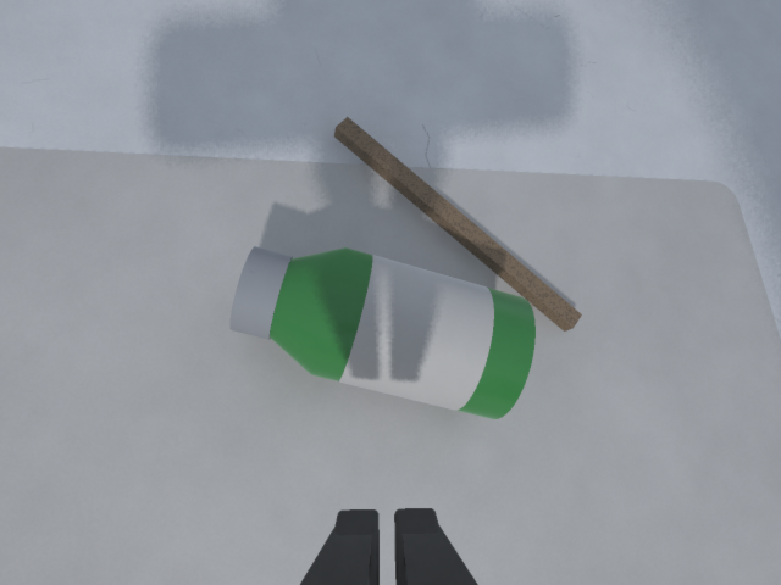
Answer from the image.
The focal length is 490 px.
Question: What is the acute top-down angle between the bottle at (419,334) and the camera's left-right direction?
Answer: 12°

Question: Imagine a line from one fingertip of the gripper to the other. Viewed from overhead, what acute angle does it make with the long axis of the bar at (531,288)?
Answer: 40°

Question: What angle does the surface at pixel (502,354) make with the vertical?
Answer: 76°

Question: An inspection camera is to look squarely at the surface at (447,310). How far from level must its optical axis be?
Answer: 80°

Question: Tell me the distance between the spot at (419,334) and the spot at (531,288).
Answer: 3 inches

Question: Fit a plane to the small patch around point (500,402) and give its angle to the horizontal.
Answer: 57°

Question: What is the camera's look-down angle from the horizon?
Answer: 69°

